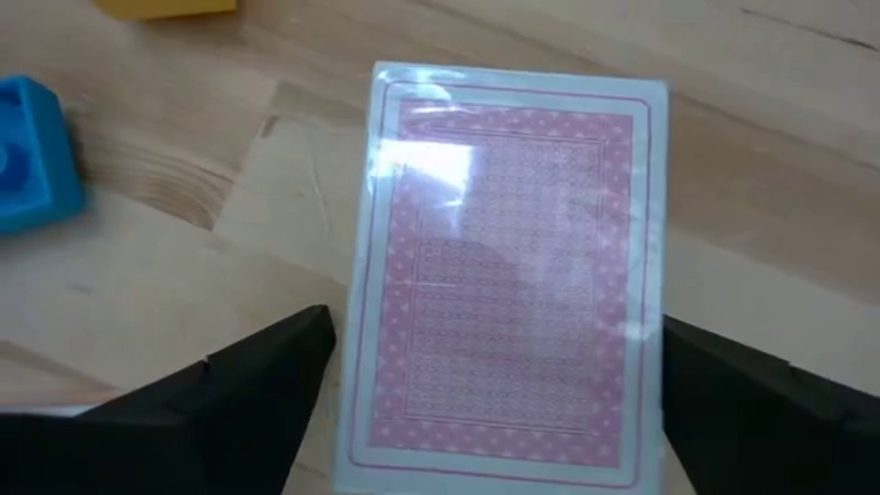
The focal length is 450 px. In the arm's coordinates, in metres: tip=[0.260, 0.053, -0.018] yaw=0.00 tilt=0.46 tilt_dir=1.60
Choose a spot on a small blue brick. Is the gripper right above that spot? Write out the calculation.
Small blue brick: at (41, 190)
Spot straight below the gripper: (483, 324)
Gap right in the image ≈ -0.101 m
Gap up in the image ≈ 0.031 m
Image right, in the arm's axes = (cos(yaw), sin(yaw)) = (cos(0.00), sin(0.00)) = (1.000, 0.000)
Image up, in the arm's axes = (-sin(yaw), cos(yaw)) = (0.000, 1.000)
Move = gap right × image right + gap up × image up = -0.101 × (1.000, 0.000) + 0.031 × (0.000, 1.000) = (-0.101, 0.031) m
New position = tip + move = (0.260, 0.053) + (-0.101, 0.031) = (0.159, 0.084) m
Length of the move = √((-0.101)² + 0.031²) = 0.106 m
Lined up (within 0.02 m)? 0.106 ≥ 0.02, so no
